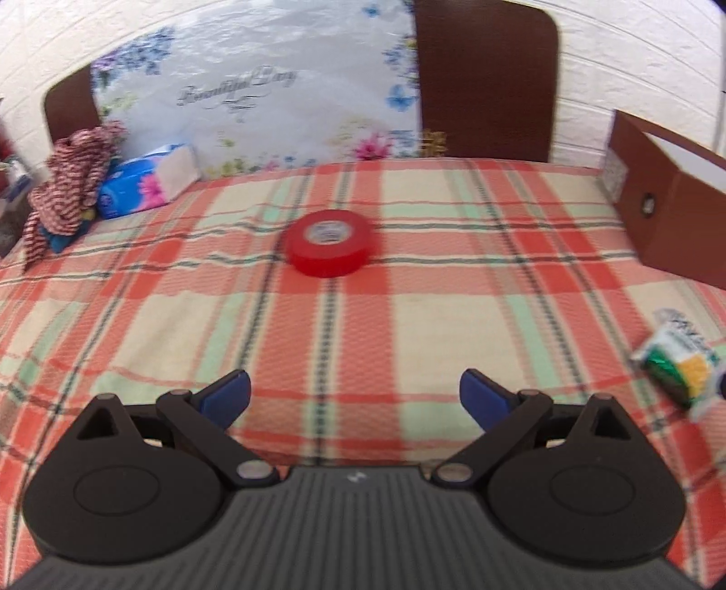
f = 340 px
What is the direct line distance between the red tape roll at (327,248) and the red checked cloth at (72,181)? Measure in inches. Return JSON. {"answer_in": 14.7}
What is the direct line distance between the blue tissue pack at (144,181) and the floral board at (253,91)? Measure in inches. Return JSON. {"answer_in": 7.3}
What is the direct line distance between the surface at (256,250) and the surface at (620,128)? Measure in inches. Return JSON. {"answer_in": 16.9}
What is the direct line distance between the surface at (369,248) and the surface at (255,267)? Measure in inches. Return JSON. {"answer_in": 3.7}
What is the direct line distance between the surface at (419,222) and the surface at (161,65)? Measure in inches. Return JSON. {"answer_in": 16.5}
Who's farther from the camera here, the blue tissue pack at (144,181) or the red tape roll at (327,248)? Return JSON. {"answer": "blue tissue pack"}
